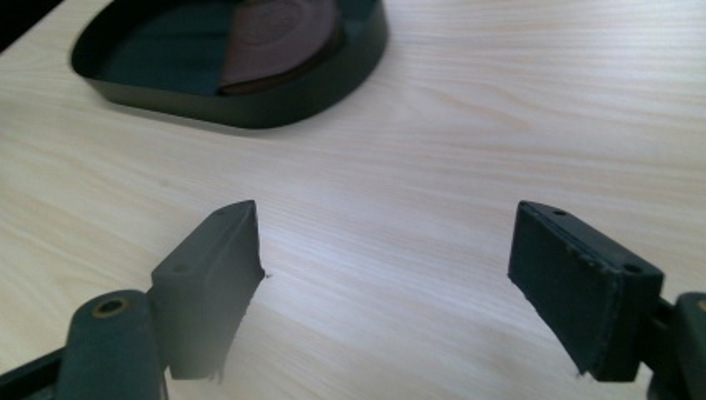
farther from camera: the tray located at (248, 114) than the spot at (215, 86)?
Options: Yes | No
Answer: No
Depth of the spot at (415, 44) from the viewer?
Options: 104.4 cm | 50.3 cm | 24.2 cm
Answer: 24.2 cm
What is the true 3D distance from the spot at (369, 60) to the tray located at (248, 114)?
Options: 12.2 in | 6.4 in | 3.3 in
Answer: 3.3 in
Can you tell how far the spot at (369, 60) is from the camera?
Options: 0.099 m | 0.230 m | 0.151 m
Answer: 0.230 m
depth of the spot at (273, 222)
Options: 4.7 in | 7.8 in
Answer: 7.8 in
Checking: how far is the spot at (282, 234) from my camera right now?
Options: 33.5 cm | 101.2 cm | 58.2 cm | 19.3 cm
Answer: 19.3 cm
